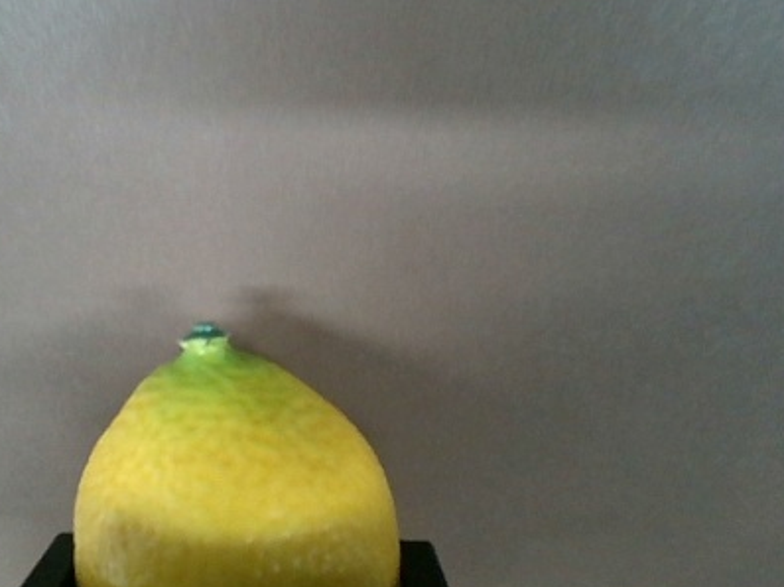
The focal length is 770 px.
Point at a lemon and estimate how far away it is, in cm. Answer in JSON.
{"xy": [239, 534], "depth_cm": 12.3}
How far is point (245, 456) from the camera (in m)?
0.130
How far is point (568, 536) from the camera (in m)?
0.179
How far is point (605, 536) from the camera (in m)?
0.178
